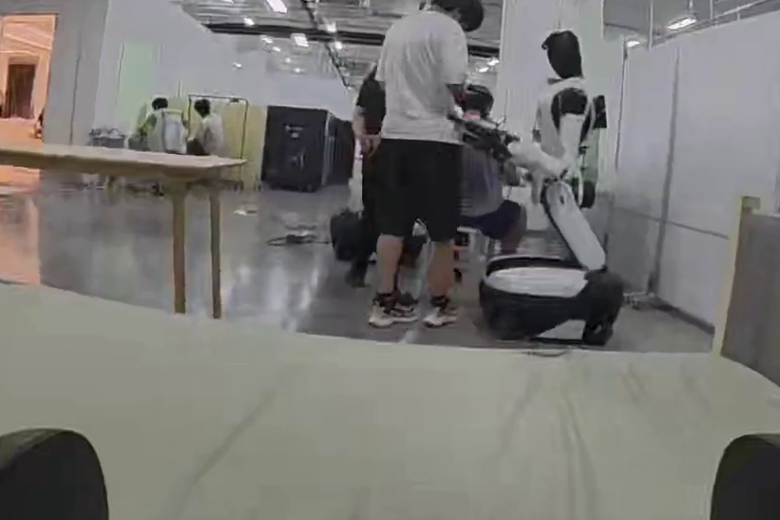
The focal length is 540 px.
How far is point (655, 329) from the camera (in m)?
2.778
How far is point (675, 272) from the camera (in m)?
3.086
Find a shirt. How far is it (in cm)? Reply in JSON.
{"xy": [427, 51], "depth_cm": 250.4}
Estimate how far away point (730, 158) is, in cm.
267.6
